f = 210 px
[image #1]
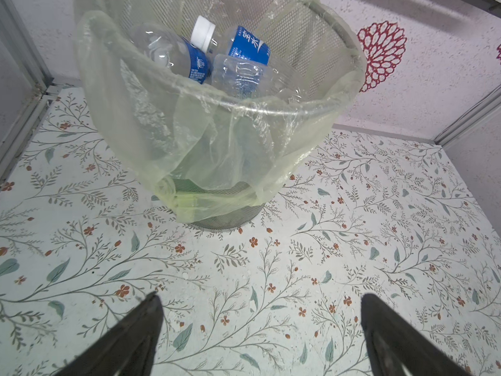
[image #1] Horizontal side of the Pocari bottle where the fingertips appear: right
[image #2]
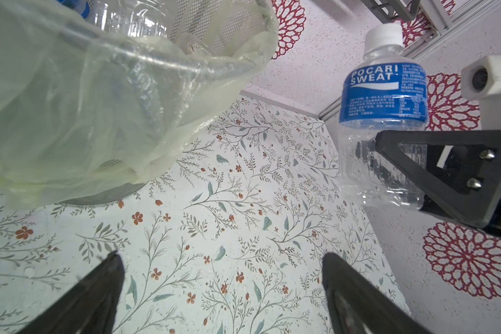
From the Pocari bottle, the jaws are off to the left as seen in the photo.
